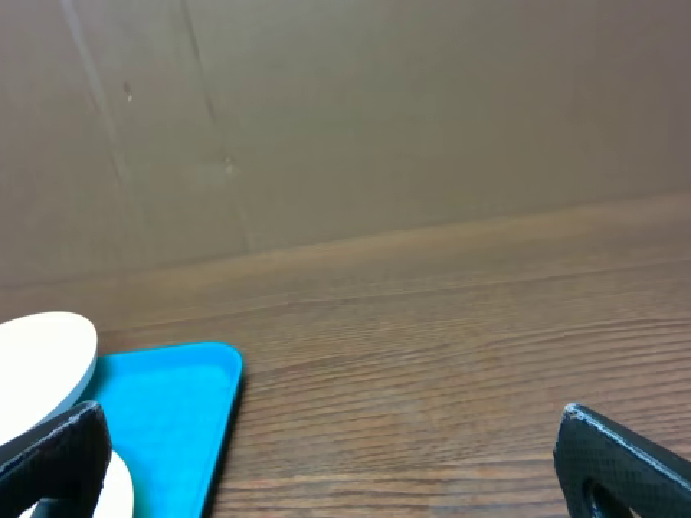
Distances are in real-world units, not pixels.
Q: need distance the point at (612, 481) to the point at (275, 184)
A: 56.8 centimetres.
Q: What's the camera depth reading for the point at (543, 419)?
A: 31.7 centimetres.
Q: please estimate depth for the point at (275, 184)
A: 61.3 centimetres.
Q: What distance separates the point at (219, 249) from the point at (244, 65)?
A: 24.8 centimetres.
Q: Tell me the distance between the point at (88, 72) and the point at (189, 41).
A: 13.5 centimetres.
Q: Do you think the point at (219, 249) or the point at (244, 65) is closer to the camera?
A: The point at (244, 65).
